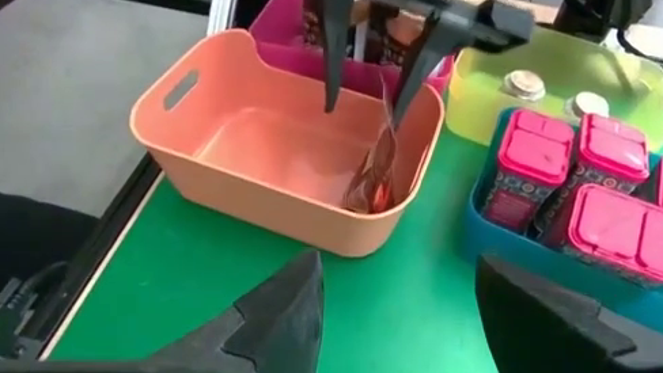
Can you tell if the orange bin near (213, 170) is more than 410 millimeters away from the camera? nope
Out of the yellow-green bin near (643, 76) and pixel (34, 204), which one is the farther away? pixel (34, 204)
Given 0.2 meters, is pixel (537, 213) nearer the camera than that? nope
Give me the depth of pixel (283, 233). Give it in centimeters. 33.8
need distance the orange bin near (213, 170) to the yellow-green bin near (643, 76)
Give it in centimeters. 40.7
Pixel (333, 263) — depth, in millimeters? 332
